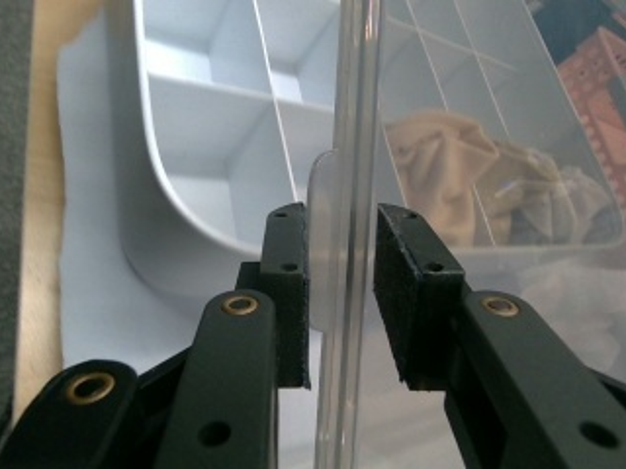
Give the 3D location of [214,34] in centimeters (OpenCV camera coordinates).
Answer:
(-5.6, -11.3, 23.7)

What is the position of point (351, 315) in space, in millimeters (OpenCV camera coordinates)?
(9, 19, 99)

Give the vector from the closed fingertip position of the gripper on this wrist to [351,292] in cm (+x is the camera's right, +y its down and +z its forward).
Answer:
(0.3, 1.1, -1.3)

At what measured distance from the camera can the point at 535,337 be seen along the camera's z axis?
6.6 centimetres

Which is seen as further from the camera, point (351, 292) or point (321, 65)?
point (321, 65)

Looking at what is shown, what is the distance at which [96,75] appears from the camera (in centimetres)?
20.5

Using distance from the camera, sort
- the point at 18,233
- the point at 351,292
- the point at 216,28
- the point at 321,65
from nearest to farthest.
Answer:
the point at 351,292 → the point at 216,28 → the point at 321,65 → the point at 18,233

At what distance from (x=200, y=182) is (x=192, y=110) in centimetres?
4.6

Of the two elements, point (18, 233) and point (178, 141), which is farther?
point (18, 233)

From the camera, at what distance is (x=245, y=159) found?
0.672ft

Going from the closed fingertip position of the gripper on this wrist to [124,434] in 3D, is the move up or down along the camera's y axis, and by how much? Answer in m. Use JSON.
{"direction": "down", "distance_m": 0.024}

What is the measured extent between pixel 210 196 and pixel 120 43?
0.08 meters

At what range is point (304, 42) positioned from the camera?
26.3 cm

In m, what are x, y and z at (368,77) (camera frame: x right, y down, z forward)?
(0.013, -0.038, 0.102)

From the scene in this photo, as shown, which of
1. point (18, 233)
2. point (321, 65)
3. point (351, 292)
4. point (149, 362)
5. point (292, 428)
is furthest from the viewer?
point (18, 233)

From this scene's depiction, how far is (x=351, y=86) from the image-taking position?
0.10m

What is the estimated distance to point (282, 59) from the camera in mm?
273

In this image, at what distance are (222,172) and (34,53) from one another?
0.12 m

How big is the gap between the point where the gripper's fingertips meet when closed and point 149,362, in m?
0.10

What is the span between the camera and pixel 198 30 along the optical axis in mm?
235

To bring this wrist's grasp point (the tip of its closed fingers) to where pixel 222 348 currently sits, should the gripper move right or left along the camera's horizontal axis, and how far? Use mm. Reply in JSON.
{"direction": "left", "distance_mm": 20}

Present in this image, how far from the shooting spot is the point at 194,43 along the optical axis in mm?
241

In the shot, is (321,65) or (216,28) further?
(321,65)

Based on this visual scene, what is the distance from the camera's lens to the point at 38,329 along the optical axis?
167 millimetres

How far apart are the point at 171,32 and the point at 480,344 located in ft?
0.77

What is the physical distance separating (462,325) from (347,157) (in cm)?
4.7

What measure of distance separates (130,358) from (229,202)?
9.0 centimetres
